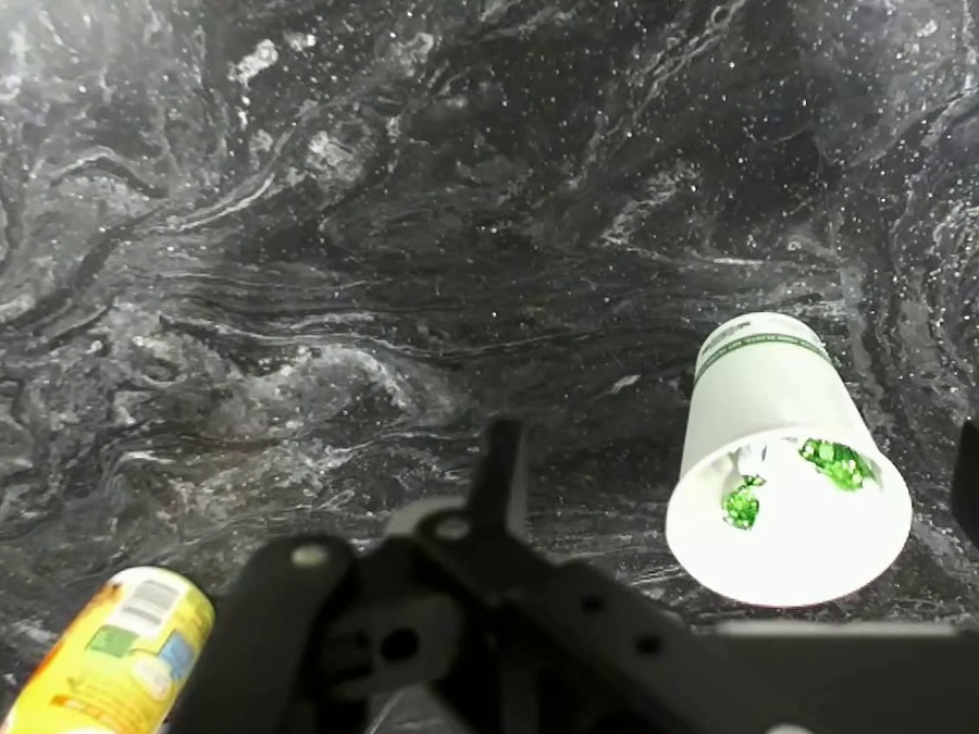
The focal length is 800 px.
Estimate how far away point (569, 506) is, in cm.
46.2
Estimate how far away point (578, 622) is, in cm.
8.8
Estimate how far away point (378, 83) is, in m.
0.335
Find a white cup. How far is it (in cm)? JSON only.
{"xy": [769, 389], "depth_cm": 31.2}
